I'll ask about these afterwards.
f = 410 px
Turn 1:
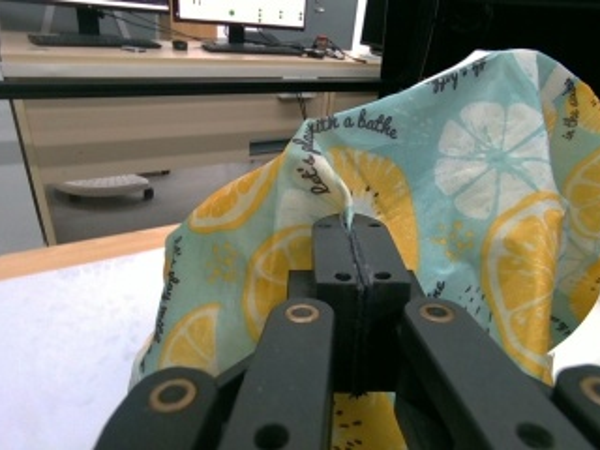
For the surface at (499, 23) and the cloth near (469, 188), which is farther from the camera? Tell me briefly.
My answer is the surface at (499, 23).
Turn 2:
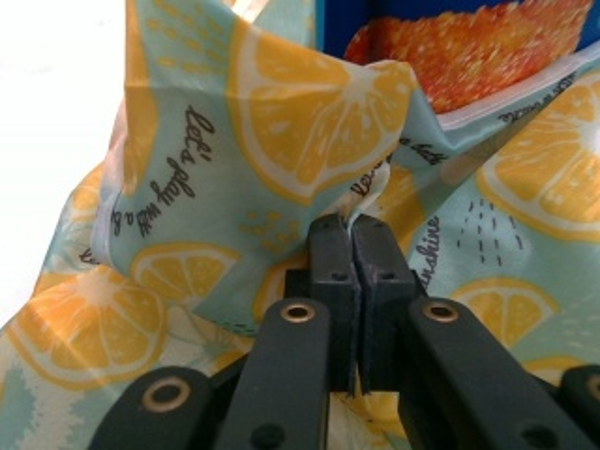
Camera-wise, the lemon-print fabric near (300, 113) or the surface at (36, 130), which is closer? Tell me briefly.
Pretty sure it's the lemon-print fabric near (300, 113).
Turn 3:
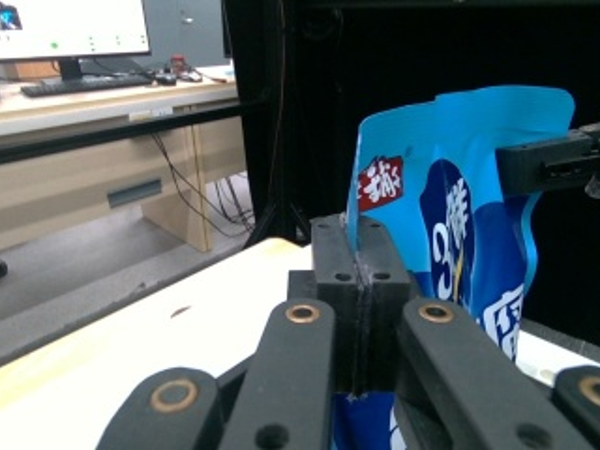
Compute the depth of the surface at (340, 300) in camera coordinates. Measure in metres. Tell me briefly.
It's about 0.082m away.
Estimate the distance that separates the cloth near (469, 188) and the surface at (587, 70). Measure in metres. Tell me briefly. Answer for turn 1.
That's roughly 1.442m.
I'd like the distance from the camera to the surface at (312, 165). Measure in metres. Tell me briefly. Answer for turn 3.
It's 1.633m away.
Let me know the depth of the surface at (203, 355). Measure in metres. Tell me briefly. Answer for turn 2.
Depth: 0.117m.
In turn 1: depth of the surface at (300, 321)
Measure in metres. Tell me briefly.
The camera is 0.069m from the surface at (300, 321).
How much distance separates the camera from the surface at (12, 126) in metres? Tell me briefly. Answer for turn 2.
About 0.197m from the camera.
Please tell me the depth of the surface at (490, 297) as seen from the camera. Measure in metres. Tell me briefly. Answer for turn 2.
Roughly 0.121m from the viewpoint.
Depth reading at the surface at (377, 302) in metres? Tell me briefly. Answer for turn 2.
It's about 0.077m away.
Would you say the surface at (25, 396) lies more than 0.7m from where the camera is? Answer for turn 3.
No.
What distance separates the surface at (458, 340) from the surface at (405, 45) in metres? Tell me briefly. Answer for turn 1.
About 1.672m.
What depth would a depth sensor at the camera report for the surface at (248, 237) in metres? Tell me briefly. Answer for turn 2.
0.096m.
